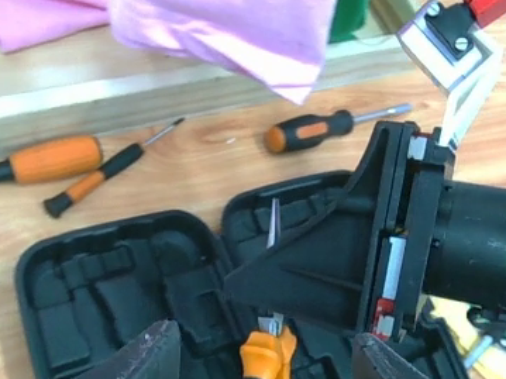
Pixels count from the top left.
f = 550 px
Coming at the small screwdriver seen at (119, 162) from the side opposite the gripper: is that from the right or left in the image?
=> left
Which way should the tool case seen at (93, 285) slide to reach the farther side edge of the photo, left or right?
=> right
